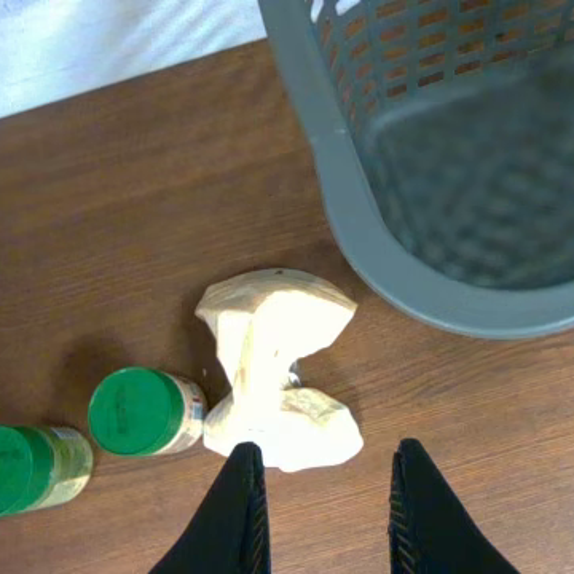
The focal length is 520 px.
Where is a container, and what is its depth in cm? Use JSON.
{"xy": [24, 464], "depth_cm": 38.3}
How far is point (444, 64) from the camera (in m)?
0.470
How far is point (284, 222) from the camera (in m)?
0.510
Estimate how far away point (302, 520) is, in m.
0.436
